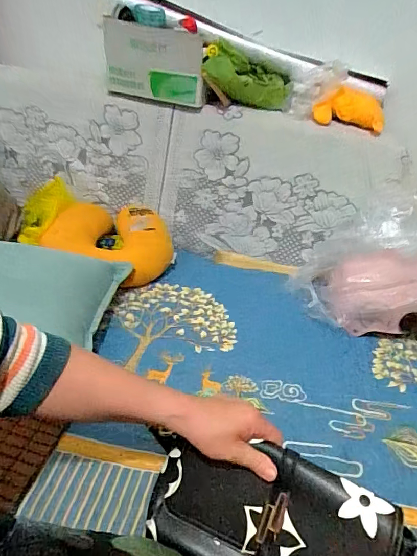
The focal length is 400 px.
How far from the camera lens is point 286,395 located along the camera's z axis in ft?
2.288

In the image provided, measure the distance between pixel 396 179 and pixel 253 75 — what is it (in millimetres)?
414

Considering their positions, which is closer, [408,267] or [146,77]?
[408,267]

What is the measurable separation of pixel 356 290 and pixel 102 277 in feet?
1.701

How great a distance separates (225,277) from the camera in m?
1.011

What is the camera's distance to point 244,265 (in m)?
1.066

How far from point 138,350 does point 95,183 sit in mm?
529

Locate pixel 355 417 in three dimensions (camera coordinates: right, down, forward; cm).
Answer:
(25.3, 24.1, 67.4)

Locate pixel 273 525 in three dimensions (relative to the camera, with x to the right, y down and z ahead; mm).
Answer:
(71, 268, 422)

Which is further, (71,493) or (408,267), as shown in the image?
(408,267)

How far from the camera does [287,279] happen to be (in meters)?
0.982

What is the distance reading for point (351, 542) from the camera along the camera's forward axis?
1.285 ft

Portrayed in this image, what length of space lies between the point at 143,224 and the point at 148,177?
5.94 inches

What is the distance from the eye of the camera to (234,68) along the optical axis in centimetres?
95.7

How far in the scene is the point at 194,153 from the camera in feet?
3.299

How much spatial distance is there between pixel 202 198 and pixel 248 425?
708 millimetres

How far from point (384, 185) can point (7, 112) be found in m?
0.983

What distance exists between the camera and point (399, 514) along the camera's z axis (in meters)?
0.392

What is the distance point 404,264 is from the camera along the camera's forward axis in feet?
2.522

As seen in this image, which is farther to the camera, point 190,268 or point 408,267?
point 190,268

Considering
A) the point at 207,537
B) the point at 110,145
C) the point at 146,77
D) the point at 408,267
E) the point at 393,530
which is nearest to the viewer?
the point at 393,530

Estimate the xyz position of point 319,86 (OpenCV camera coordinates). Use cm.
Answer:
(26.3, -45.1, 95.4)

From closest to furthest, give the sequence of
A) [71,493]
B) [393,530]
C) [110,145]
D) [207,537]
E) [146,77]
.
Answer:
[393,530], [207,537], [71,493], [146,77], [110,145]
